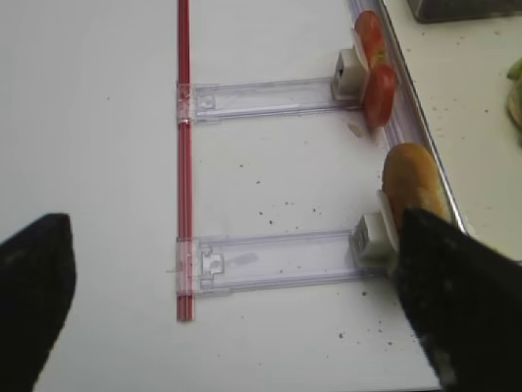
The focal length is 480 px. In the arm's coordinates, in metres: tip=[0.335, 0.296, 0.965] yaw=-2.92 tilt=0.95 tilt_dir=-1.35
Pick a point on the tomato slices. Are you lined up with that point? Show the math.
Tomato slices: at (375, 70)
Going straight down, the gripper lands at: (238, 367)
Error right in the picture ≈ 0.104 m
Error up in the picture ≈ 0.187 m
Picture right, in the arm's axes = (cos(yaw), sin(yaw)) = (cos(-2.92), sin(-2.92)) = (-0.976, -0.220)
Picture up, in the arm's axes = (-sin(yaw), cos(yaw)) = (0.220, -0.976)
Move = error right * picture right + error up * picture up = 0.104 * (-0.976, -0.220) + 0.187 * (0.220, -0.976) = (-0.060, -0.205) m
New position = tip + move = (0.335, 0.296) + (-0.060, -0.205) = (0.275, 0.091) m
Distance to move = sqrt((-0.060)^2 + (-0.205)^2) = 0.214 m
Lined up (within 0.02 m)? 0.214 >= 0.02, so no
